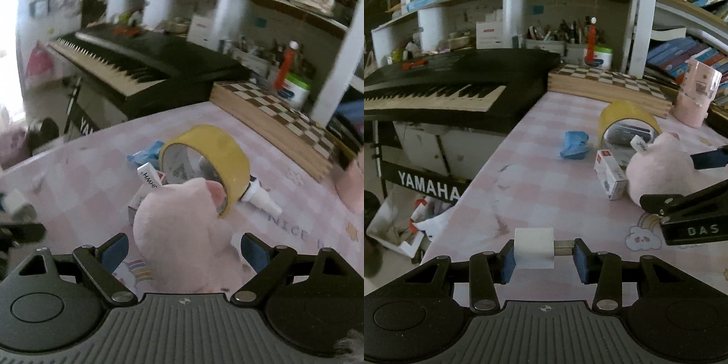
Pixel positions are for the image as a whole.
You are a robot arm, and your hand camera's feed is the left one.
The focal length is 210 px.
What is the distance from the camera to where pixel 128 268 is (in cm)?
17.0

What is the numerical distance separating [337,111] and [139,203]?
512mm

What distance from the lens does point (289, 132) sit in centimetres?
32.1

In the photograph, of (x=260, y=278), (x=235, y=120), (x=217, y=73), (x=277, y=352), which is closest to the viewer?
(x=277, y=352)

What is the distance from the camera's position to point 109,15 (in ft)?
2.843

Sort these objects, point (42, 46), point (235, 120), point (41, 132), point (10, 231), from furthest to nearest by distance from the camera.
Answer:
point (42, 46), point (41, 132), point (235, 120), point (10, 231)

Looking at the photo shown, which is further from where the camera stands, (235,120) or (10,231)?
(235,120)

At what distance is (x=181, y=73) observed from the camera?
1.388 ft

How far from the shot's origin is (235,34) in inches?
23.49

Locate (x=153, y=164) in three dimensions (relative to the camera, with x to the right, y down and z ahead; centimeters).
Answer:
(-3.2, -2.0, 23.8)

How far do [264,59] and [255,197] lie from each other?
55.8cm

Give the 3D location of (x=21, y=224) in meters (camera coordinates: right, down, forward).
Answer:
(-0.123, 0.032, 0.124)

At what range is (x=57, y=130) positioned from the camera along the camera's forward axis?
1106 millimetres

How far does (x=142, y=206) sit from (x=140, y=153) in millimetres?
116

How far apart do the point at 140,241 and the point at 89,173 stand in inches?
5.42

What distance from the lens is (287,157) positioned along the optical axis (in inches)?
13.29

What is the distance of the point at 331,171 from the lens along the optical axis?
13.76 inches

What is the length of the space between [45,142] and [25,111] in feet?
2.797

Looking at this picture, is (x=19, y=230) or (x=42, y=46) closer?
(x=19, y=230)

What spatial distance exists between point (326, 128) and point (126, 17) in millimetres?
1060

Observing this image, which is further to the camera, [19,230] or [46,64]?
[46,64]

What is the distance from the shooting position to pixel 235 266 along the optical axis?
135 millimetres

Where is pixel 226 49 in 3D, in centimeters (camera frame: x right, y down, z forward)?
(15.2, -45.6, 60.2)
